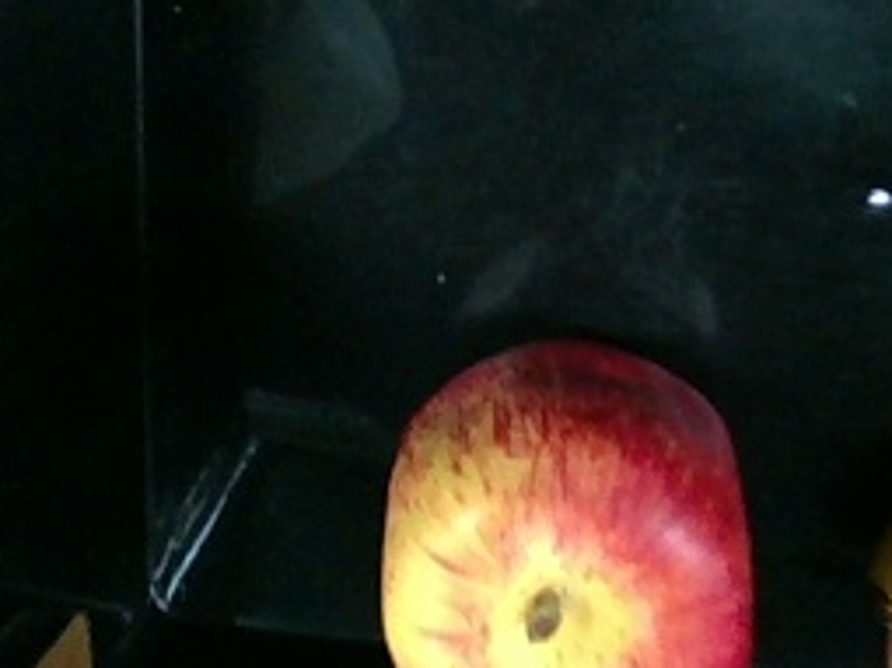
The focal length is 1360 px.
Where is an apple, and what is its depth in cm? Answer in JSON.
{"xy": [568, 529], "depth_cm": 22.5}
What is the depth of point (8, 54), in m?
0.224
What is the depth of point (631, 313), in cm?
28.2
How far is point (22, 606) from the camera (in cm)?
24.3
